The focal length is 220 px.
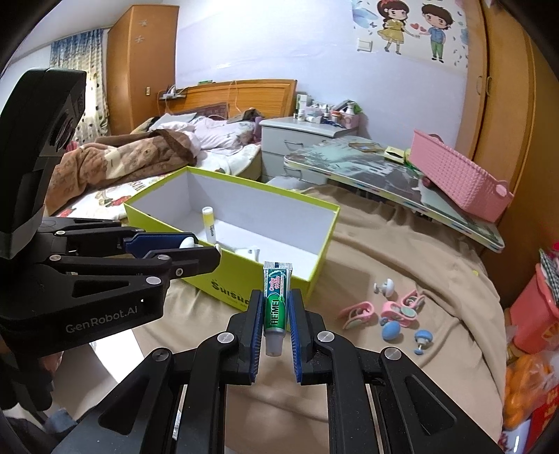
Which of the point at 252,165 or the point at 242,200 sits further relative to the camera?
the point at 252,165

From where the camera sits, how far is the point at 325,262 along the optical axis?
12.95 inches

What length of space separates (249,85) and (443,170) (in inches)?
56.10

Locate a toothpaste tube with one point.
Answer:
[277,304]

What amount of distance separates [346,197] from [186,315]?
436 millimetres

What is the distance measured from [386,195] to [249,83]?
1.406m

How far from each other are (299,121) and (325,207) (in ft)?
3.158

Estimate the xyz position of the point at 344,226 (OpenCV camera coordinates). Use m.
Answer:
(0.127, -0.026, 0.404)

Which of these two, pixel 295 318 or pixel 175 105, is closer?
pixel 295 318

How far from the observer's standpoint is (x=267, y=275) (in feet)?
0.445

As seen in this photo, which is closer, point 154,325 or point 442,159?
point 154,325

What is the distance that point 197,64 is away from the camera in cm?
140.2

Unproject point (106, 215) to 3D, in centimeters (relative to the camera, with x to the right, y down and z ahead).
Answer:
(-61.7, -8.8, 58.7)

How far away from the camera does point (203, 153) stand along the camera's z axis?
1.094m

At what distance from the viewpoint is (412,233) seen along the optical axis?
39.5cm

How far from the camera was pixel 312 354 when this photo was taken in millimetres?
72

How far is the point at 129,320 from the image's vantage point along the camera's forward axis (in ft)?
0.222

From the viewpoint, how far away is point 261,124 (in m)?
0.982
